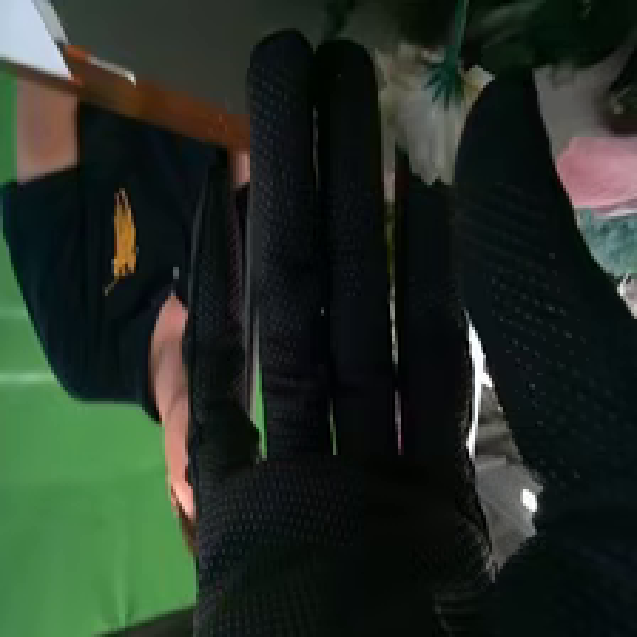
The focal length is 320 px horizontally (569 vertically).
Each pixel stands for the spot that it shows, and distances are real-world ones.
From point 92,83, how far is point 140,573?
4.578 feet

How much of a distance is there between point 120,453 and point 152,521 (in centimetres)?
21.6

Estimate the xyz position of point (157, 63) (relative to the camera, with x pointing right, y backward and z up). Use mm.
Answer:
(-93, -180, 80)

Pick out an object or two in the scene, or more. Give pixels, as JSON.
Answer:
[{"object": "white flower", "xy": [425, 115]}]

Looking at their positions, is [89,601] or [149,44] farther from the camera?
[89,601]

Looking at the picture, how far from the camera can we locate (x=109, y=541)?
4.005 feet

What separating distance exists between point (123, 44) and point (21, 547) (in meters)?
1.34

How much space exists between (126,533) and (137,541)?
51 mm

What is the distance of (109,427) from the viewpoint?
117.2cm

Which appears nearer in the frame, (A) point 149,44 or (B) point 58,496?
(A) point 149,44

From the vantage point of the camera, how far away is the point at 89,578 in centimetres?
119.6

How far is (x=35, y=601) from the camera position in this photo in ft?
3.59

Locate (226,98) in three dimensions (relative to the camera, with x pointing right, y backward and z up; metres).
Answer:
(-0.061, -0.204, 0.078)

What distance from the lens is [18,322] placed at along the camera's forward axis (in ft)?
3.20

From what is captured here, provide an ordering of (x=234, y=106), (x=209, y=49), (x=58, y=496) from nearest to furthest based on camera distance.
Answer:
1. (x=209, y=49)
2. (x=234, y=106)
3. (x=58, y=496)

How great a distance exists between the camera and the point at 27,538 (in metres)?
1.05

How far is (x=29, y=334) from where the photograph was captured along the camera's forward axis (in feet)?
3.27

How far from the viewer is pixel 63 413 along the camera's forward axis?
1.08 m
